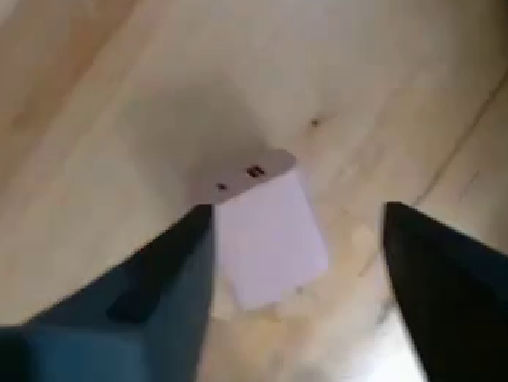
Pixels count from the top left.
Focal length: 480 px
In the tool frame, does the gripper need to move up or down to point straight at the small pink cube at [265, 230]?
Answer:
Down.
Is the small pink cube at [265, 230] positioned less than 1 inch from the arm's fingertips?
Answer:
No.
